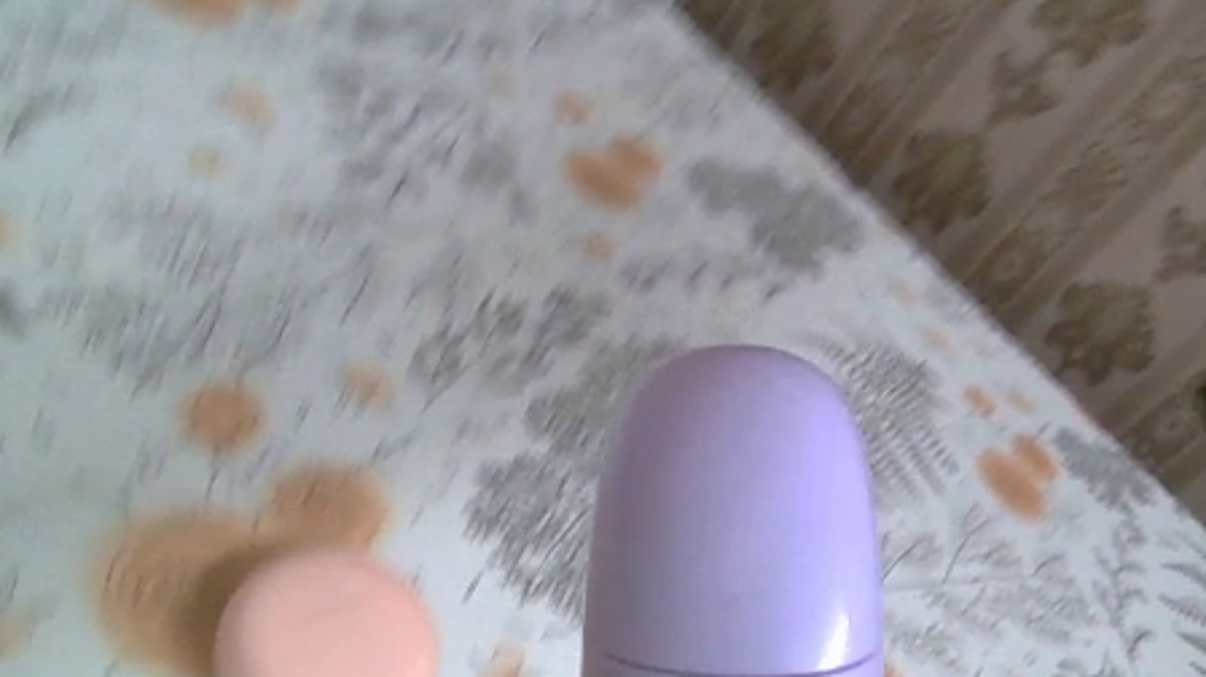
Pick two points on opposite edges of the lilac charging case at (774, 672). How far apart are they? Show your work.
True span ≈ 1.9 cm
Opposite edges: (584, 672), (882, 672)
Apparent span = 882 - 584 = 298 px
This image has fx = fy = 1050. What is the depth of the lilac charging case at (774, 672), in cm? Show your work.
Depth = focal length · true span / apparent span = 1050 · 1.9 / 298 = 6.7 cm
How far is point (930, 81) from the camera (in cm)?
67.1
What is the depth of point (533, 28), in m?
0.55
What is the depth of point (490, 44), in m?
0.51
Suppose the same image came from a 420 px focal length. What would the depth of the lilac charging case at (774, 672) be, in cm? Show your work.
Depth = focal length · true span / apparent span = 420 · 1.9 / 298 = 2.7 cm
